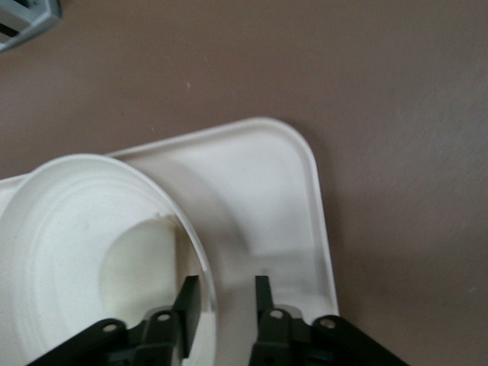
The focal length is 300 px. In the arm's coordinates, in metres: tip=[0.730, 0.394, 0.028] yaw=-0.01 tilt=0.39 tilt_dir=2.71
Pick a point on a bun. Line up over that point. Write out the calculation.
Bun: at (141, 263)
Going straight down, the gripper lands at: (242, 279)
Error right in the picture ~ -0.064 m
Error up in the picture ~ 0.009 m
Picture right, in the arm's axes = (cos(yaw), sin(yaw)) = (cos(-0.01), sin(-0.01)) = (1.000, -0.010)
Picture up, in the arm's axes = (-sin(yaw), cos(yaw)) = (0.010, 1.000)
Move = error right * picture right + error up * picture up = -0.064 * (1.000, -0.010) + 0.009 * (0.010, 1.000) = (-0.064, 0.010) m
Target = tip + move = (0.730, 0.394) + (-0.064, 0.010) = (0.666, 0.404) m
Length of the move = sqrt((-0.064)**2 + 0.010**2) = 0.065 m
Already lined up (within 0.02 m)? 0.065 >= 0.02, so no
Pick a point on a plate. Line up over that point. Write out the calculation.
Plate: at (69, 229)
Going straight down, the gripper lands at: (242, 279)
Error right in the picture ~ -0.127 m
Error up in the picture ~ 0.030 m
Picture right, in the arm's axes = (cos(yaw), sin(yaw)) = (cos(-0.01), sin(-0.01)) = (1.000, -0.010)
Picture up, in the arm's axes = (-sin(yaw), cos(yaw)) = (0.010, 1.000)
Move = error right * picture right + error up * picture up = -0.127 * (1.000, -0.010) + 0.030 * (0.010, 1.000) = (-0.127, 0.031) m
Target = tip + move = (0.730, 0.394) + (-0.127, 0.031) = (0.603, 0.425) m
Length of the move = sqrt((-0.127)**2 + 0.031**2) = 0.131 m
Already lined up (within 0.02 m)? 0.131 >= 0.02, so no
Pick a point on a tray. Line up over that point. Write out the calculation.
Tray: at (266, 191)
Going straight down, the gripper lands at: (242, 279)
Error right in the picture ~ 0.017 m
Error up in the picture ~ 0.055 m
Picture right, in the arm's axes = (cos(yaw), sin(yaw)) = (cos(-0.01), sin(-0.01)) = (1.000, -0.010)
Picture up, in the arm's axes = (-sin(yaw), cos(yaw)) = (0.010, 1.000)
Move = error right * picture right + error up * picture up = 0.017 * (1.000, -0.010) + 0.055 * (0.010, 1.000) = (0.018, 0.055) m
Target = tip + move = (0.730, 0.394) + (0.018, 0.055) = (0.748, 0.449) m
Length of the move = sqrt(0.018**2 + 0.055**2) = 0.058 m
Already lined up (within 0.02 m)? 0.058 >= 0.02, so no
